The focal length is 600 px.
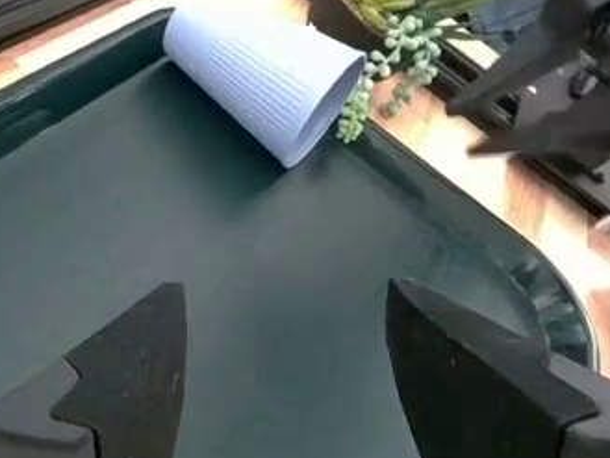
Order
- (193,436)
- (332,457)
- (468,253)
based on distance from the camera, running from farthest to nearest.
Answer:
(468,253), (332,457), (193,436)

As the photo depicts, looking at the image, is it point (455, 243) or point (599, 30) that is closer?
point (599, 30)

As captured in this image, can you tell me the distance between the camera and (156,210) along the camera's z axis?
305mm

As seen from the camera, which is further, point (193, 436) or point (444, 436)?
point (193, 436)

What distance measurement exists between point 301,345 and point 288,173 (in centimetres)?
12.0

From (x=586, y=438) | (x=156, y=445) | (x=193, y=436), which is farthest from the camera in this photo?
(x=193, y=436)

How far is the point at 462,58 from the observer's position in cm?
60.0

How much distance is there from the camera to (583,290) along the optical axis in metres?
0.477

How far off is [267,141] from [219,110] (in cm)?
5.1

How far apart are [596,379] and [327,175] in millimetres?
331

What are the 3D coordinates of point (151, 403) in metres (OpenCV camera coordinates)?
(-0.020, 0.023, 0.077)

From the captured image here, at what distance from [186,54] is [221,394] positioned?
0.206 metres

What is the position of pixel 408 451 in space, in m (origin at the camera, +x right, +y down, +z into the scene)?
(0.048, 0.106, 0.300)

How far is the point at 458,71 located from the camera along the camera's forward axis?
596 millimetres

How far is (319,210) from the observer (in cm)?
37.3

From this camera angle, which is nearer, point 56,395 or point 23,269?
point 56,395

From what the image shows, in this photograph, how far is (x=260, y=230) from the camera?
33.7 centimetres

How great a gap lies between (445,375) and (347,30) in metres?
0.402

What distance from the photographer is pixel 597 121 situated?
27.6 centimetres

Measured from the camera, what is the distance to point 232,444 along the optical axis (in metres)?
0.253

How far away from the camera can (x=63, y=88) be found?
0.990ft

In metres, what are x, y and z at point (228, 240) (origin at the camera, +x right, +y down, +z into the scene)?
(-0.041, 0.006, 0.319)

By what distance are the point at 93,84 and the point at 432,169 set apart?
23.6 cm
